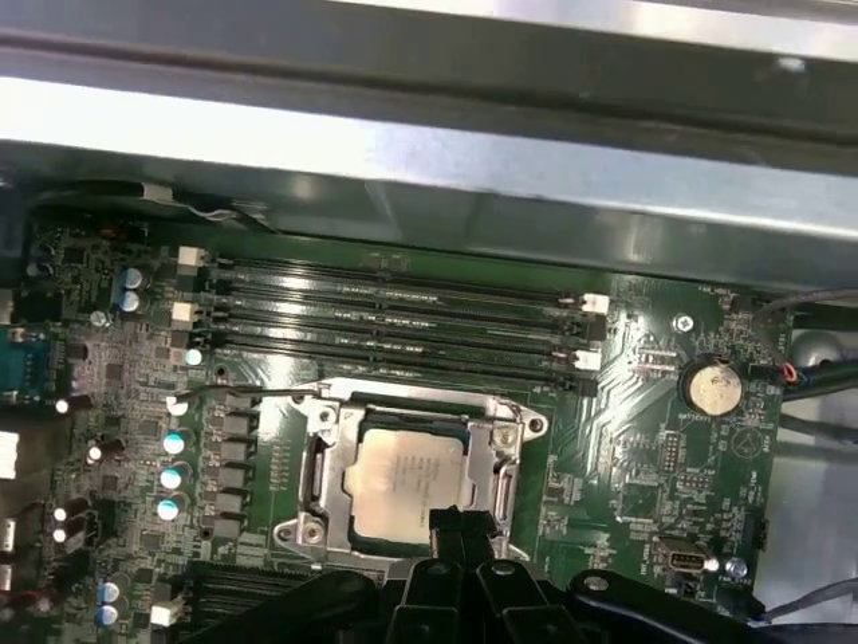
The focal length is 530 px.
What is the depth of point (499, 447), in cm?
20.7
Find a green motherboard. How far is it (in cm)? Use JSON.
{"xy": [645, 456], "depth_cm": 21.3}
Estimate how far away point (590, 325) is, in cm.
19.4
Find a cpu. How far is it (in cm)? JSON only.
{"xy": [409, 476], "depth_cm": 20.6}
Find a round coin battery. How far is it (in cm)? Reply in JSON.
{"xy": [713, 388], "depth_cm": 20.5}
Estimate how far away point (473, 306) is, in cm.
20.9
